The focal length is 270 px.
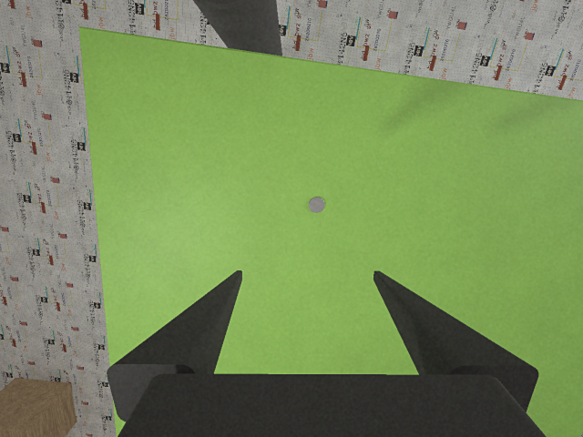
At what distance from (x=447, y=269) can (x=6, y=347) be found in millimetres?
1858

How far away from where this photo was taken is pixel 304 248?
1.114ft

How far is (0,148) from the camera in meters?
0.981

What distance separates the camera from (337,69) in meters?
0.279

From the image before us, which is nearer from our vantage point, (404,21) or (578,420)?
(578,420)

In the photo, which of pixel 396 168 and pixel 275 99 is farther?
pixel 396 168

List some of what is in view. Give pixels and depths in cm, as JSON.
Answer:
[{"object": "coin", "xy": [316, 205], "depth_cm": 32.0}]

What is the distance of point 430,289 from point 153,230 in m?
0.367

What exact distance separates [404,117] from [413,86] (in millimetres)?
31

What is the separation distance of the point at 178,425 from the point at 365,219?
0.291 m

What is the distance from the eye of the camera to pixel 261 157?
0.305 m

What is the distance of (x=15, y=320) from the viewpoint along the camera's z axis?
1.205 meters

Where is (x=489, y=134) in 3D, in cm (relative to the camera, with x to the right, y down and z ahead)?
(22.1, -9.4, 29.8)

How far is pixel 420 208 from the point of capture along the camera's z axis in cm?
32.4

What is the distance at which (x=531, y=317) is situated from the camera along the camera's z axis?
37.0cm

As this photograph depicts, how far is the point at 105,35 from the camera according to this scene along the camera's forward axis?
0.885ft

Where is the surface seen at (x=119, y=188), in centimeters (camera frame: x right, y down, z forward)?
(-20.3, -3.6, 31.6)

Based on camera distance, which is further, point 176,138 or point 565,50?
point 565,50
